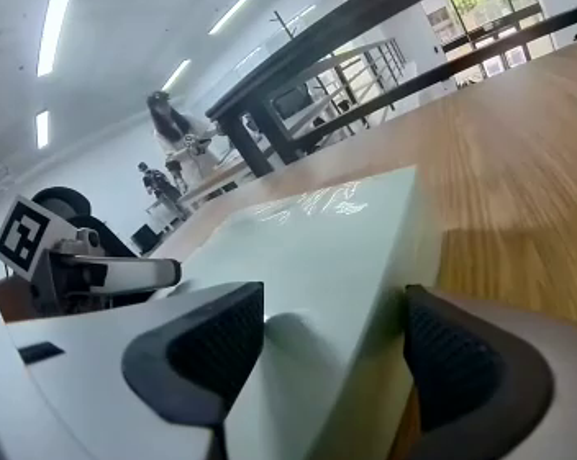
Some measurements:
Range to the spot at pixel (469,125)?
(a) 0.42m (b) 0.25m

b

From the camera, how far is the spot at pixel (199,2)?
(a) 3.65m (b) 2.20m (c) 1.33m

a

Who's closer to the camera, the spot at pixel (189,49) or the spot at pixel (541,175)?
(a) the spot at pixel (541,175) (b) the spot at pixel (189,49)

a

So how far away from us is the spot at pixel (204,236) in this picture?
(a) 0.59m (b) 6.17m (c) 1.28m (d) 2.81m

a

